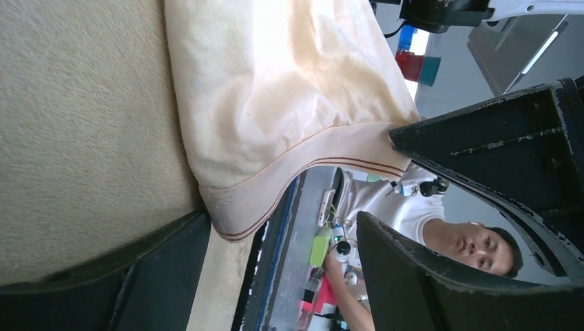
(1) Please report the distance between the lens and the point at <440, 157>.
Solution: Around 0.165m.
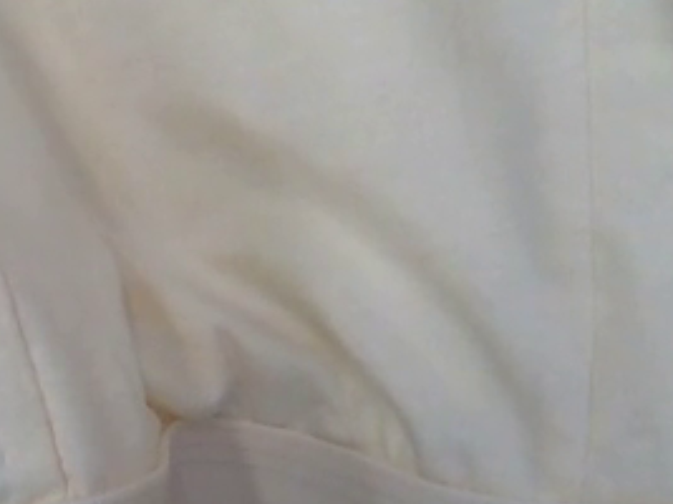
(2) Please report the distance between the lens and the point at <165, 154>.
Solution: Around 0.181m.
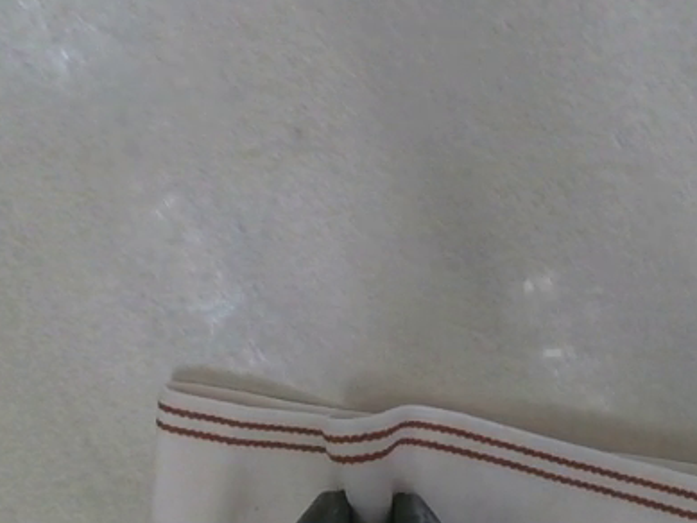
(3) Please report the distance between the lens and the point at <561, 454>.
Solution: Around 0.147m.
